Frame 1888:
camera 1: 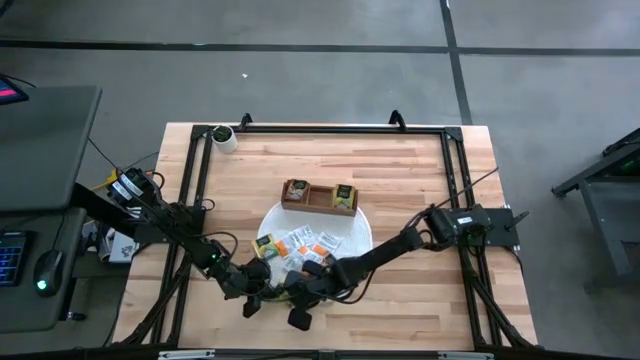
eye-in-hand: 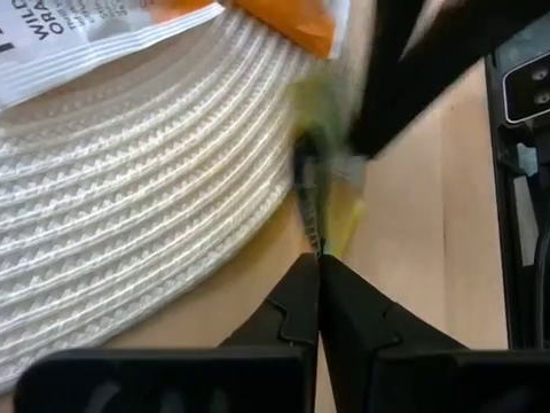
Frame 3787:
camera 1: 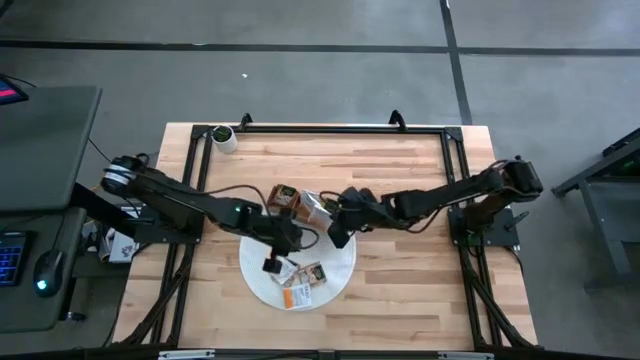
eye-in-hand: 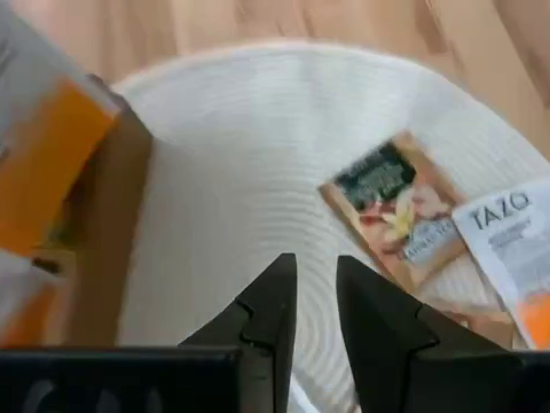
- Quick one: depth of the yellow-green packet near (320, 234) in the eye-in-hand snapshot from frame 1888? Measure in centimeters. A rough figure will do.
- 13 cm
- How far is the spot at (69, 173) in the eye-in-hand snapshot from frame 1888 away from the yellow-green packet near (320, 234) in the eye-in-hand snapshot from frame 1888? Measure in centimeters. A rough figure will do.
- 8 cm
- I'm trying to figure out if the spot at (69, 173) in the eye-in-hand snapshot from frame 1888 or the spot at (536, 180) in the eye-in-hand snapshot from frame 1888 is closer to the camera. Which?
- the spot at (69, 173) in the eye-in-hand snapshot from frame 1888
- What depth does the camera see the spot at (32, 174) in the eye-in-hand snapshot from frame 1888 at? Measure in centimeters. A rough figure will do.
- 9 cm
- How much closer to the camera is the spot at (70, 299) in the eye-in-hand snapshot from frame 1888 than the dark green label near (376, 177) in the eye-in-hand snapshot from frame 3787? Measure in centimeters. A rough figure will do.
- 12 cm
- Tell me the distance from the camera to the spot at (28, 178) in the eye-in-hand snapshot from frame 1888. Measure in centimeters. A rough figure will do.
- 9 cm
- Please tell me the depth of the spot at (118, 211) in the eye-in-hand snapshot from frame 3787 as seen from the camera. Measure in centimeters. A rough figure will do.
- 20 cm
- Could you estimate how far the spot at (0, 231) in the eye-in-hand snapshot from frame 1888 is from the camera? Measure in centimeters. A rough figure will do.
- 9 cm
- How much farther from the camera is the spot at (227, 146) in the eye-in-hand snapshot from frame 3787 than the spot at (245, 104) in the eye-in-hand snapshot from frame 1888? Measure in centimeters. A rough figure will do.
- 10 cm
